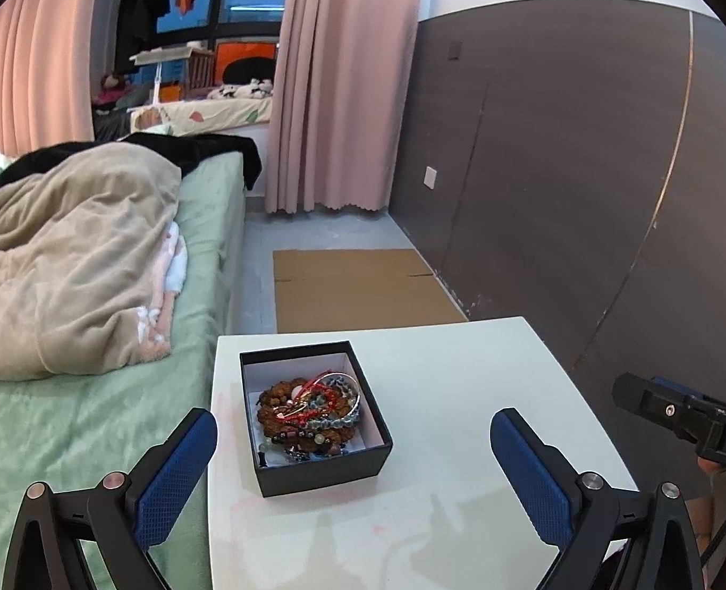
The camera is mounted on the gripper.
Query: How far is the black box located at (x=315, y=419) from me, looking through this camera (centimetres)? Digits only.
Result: 27.0
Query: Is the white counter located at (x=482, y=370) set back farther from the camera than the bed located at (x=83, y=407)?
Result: yes
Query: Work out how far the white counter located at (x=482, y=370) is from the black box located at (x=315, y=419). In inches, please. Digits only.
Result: 8.6
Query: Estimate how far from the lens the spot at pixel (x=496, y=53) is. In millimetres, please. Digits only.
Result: 847
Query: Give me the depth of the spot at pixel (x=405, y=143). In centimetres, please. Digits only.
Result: 162.5
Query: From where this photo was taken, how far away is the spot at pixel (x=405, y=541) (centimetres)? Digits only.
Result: 20.7
